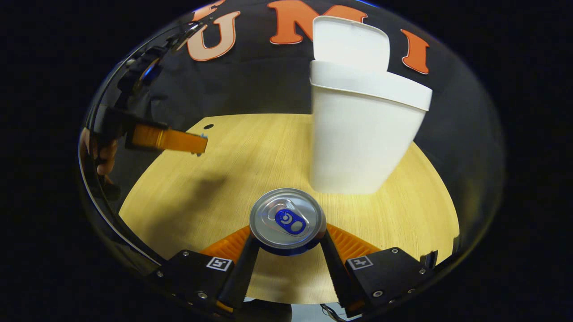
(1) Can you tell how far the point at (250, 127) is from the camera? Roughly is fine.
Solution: approximately 51cm
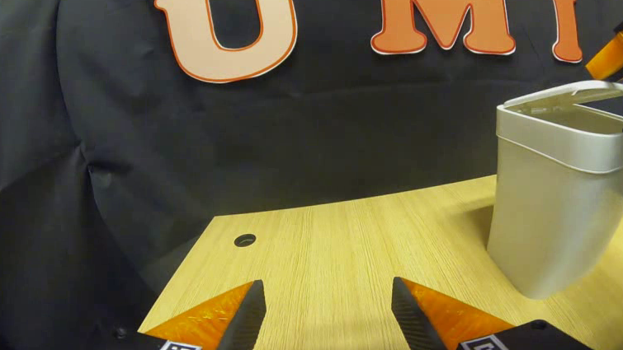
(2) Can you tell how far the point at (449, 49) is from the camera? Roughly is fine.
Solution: approximately 42cm
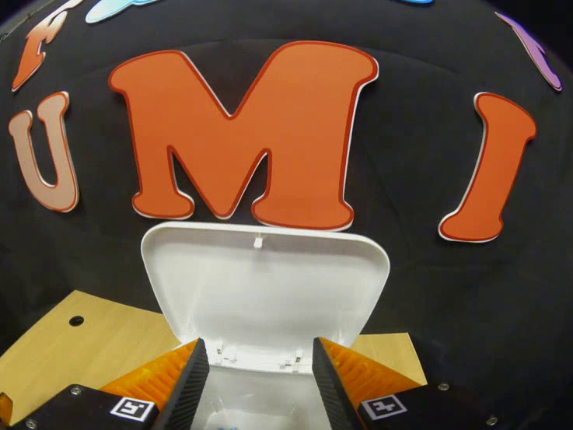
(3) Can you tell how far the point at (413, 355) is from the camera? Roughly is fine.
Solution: approximately 48cm
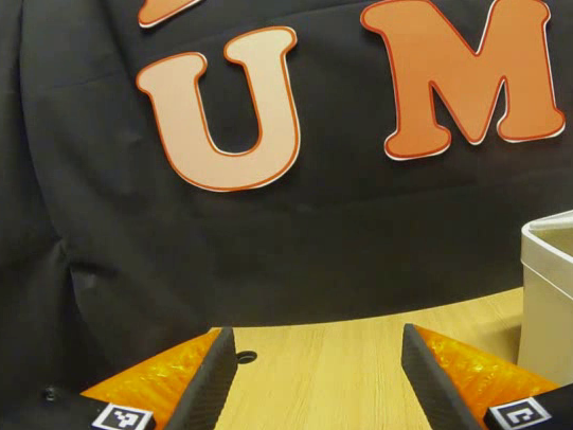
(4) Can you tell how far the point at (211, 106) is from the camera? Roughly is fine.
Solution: approximately 60cm
